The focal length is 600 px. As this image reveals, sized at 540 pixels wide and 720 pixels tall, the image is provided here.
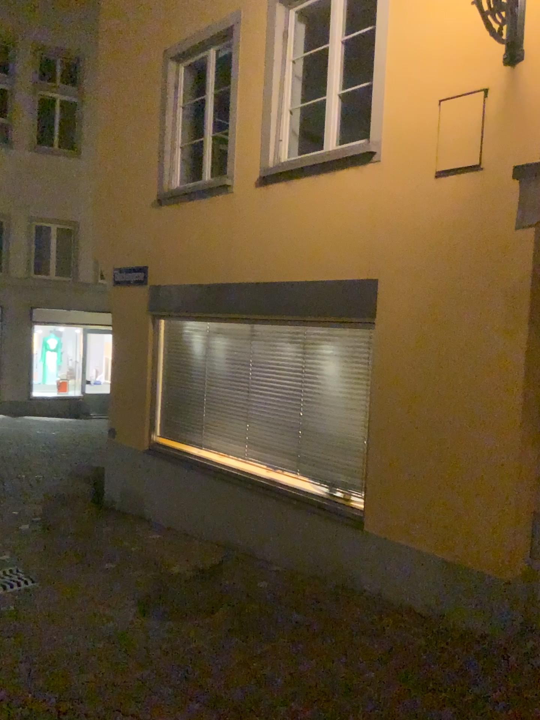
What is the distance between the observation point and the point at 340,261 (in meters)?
4.62

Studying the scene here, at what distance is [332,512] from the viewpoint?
4.73 meters

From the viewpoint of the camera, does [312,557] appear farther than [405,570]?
Yes

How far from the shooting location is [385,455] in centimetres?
428

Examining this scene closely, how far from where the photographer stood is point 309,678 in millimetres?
3234

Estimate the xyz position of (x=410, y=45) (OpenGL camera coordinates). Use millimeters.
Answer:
(982, 2128, -4152)

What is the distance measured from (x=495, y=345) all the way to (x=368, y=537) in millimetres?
1685

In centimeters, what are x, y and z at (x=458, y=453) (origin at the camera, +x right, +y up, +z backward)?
(123, -65, -387)

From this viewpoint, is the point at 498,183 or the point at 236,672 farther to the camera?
the point at 498,183

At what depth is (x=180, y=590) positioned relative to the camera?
427cm

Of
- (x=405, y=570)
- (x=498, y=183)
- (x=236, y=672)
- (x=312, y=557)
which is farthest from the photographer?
(x=312, y=557)

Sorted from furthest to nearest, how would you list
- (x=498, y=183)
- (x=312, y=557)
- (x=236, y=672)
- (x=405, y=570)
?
(x=312, y=557) → (x=405, y=570) → (x=498, y=183) → (x=236, y=672)

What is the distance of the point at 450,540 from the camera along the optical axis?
3.90 m

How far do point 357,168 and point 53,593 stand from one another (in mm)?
3866

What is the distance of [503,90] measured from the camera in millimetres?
3646

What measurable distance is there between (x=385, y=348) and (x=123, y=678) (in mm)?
2636

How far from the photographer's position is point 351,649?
3529mm

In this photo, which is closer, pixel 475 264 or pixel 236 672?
pixel 236 672

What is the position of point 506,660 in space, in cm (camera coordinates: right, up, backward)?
(135, -176, -342)

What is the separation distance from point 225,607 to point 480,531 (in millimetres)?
1794

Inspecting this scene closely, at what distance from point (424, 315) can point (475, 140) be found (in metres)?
1.14

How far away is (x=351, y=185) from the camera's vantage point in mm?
4551

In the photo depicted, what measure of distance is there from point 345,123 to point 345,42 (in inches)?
25.6
